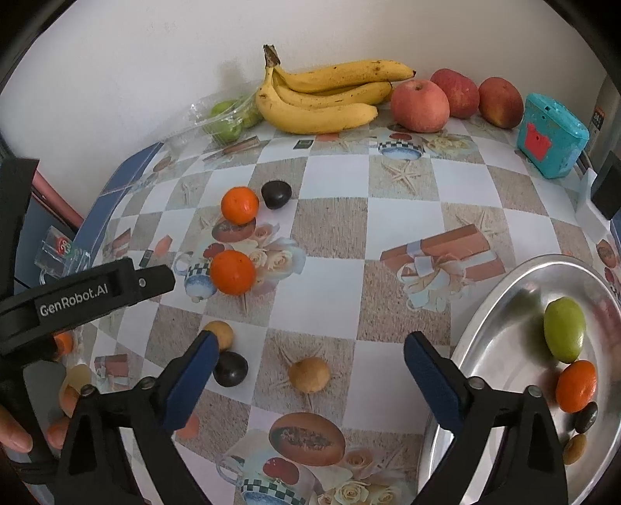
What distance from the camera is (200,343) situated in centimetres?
9.3

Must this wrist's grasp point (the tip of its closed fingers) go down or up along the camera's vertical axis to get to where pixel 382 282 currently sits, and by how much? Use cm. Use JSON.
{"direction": "up", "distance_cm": 2.5}

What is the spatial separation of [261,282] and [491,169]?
263 mm

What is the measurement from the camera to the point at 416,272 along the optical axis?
16.4 centimetres

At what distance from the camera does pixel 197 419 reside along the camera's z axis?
0.151 m

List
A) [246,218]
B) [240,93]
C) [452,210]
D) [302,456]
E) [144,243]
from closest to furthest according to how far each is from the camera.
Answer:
1. [302,456]
2. [452,210]
3. [246,218]
4. [144,243]
5. [240,93]

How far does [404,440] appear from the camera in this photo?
0.377 feet

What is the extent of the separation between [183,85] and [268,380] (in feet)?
1.772

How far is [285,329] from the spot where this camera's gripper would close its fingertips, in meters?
0.047

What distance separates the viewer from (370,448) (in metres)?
0.118

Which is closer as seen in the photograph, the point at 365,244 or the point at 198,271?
the point at 365,244

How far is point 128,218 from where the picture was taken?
309 millimetres

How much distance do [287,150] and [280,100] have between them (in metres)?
0.086

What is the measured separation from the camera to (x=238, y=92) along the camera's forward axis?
33.3 centimetres

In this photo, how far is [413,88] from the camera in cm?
19.5

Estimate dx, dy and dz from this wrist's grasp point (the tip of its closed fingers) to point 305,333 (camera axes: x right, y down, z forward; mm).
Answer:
(-4, 11, 37)

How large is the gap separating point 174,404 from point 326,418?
0.107 metres

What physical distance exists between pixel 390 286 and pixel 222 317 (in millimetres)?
136

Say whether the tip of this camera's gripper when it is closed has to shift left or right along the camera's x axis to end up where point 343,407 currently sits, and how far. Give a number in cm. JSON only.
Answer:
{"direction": "right", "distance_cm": 2.1}

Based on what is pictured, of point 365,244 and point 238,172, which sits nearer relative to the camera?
point 365,244

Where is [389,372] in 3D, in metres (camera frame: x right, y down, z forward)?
(0.052, 0.069, 0.139)

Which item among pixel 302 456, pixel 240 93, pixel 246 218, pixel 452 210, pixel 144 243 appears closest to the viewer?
pixel 302 456

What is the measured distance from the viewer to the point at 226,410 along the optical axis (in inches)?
5.96

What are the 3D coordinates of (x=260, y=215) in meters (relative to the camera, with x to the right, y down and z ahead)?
(-0.048, -0.052, 0.229)

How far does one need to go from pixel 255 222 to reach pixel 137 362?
197mm

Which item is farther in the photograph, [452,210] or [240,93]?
[240,93]

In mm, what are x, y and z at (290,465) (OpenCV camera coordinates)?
(-13, 137, 123)
